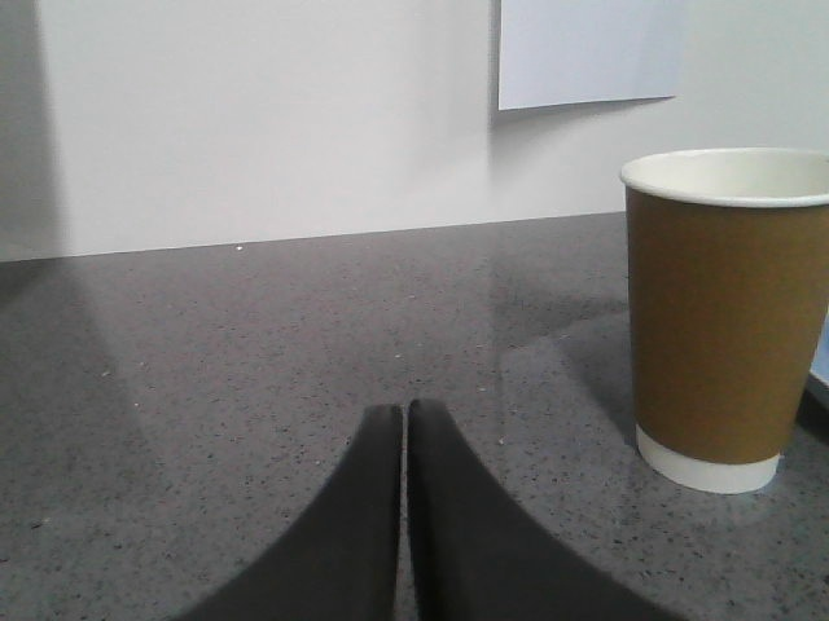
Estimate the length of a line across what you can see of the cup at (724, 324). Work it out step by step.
Real span ≈ 15.1 cm
Opposite edges: (724, 149), (724, 493)
Span in the image = 493 - 149 = 344 px
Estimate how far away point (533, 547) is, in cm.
7.3
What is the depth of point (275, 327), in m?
0.437
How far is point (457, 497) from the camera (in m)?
0.085
